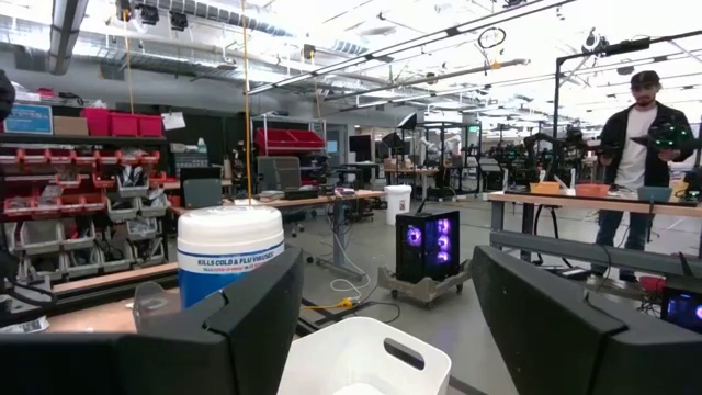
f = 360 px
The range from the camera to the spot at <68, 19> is 11 ft.
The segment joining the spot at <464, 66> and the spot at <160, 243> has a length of 15 ft.
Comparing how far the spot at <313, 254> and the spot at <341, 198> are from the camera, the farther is the spot at <313, 254>.
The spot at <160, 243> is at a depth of 8 ft.
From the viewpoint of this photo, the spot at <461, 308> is 7 ft away.
